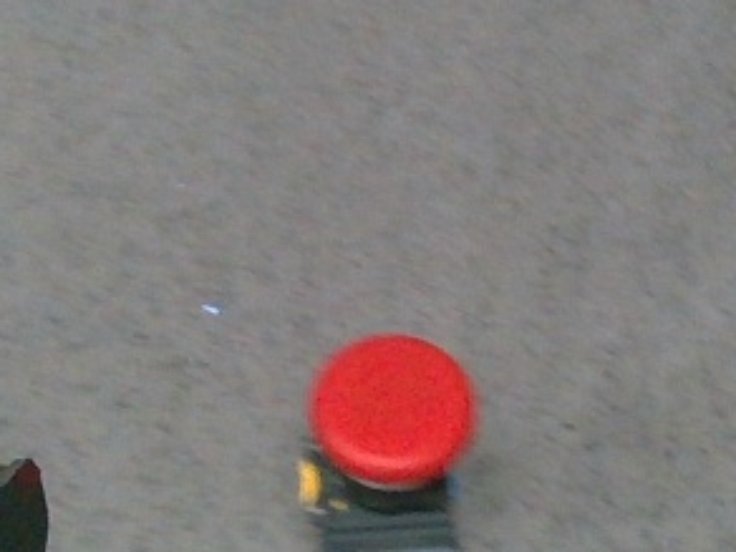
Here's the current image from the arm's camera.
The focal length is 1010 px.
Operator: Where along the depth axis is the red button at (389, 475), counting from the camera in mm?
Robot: about 214 mm
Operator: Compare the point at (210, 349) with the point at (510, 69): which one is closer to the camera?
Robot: the point at (210, 349)
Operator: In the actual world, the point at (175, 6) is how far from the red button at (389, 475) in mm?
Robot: about 309 mm
